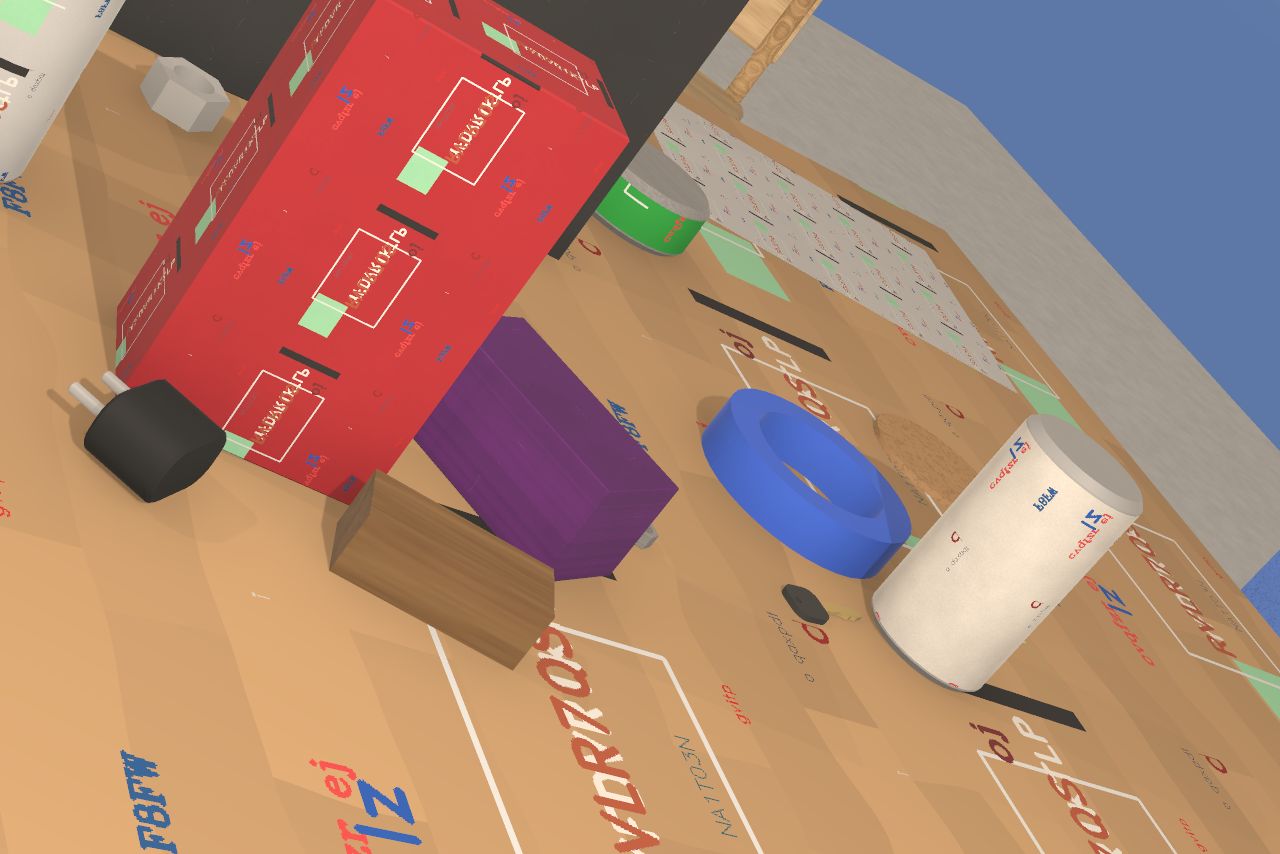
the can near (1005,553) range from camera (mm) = 894
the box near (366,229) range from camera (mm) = 663
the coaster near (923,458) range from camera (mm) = 1162
